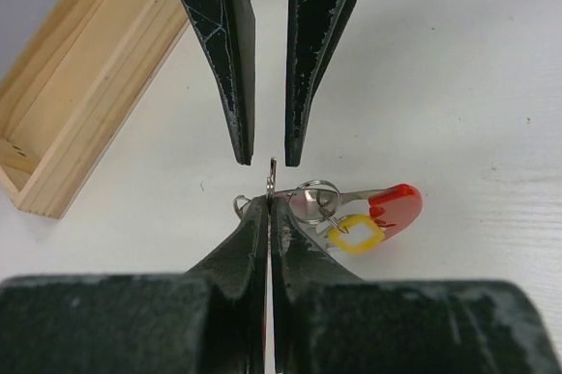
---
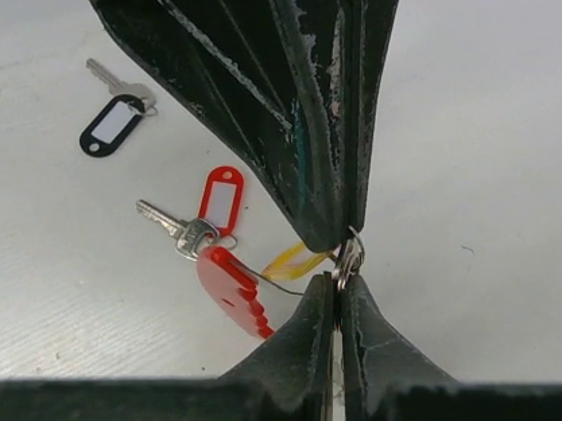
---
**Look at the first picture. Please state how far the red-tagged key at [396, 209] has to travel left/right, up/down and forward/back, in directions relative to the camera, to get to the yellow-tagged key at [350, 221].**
left: 21 millimeters, then down: 6 millimeters, then back: 1 millimeter

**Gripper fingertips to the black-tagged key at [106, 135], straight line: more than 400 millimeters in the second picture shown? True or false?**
false

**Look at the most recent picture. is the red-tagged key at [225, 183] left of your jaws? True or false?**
true

